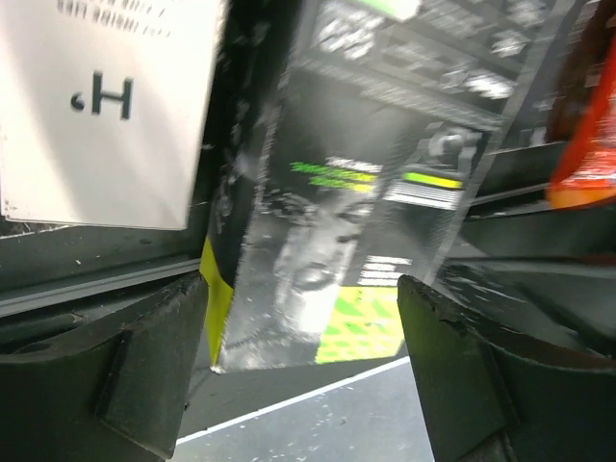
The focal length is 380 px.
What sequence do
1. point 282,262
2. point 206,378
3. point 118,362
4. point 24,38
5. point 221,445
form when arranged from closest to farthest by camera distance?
point 118,362 < point 24,38 < point 282,262 < point 206,378 < point 221,445

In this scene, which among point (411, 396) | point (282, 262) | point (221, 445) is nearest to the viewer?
point (282, 262)

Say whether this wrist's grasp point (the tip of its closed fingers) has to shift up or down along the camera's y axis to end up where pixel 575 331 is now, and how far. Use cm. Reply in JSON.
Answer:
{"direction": "down", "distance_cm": 1.9}

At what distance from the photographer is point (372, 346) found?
189 millimetres

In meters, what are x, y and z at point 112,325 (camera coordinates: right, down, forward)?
(-0.046, 0.022, 0.088)

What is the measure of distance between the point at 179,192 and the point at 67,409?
0.09 m

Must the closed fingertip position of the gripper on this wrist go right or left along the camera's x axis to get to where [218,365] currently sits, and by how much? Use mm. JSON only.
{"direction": "left", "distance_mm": 37}

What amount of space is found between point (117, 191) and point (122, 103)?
2.9 cm

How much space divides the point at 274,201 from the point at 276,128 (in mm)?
25

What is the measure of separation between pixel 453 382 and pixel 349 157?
79 mm

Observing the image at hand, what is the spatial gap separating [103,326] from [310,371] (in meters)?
0.19

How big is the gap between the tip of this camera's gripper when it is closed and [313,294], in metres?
0.01

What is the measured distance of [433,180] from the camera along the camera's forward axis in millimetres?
152

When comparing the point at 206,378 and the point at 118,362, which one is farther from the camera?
the point at 206,378

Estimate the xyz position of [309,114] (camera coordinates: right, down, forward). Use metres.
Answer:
(0.000, -0.039, 0.121)

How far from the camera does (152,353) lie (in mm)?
94

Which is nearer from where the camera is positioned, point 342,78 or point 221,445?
point 342,78

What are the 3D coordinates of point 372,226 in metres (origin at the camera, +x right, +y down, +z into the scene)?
(0.025, -0.003, 0.152)

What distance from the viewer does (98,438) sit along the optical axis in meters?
0.07

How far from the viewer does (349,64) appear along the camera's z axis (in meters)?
0.12

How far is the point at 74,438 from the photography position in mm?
66

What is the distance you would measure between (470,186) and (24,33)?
0.522 feet

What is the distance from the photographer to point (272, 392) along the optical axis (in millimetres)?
256

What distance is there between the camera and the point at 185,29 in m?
0.11

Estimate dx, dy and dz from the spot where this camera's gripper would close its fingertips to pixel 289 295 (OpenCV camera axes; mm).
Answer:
(-6, 6, 5)

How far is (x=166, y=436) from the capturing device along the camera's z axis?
0.11 m
